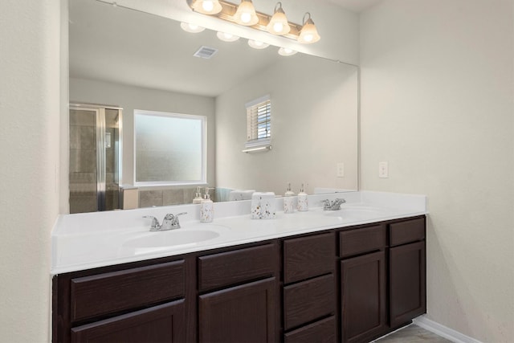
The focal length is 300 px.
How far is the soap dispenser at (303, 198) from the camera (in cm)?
216.0
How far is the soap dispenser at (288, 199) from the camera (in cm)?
208.4
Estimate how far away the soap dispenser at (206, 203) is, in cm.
173.6
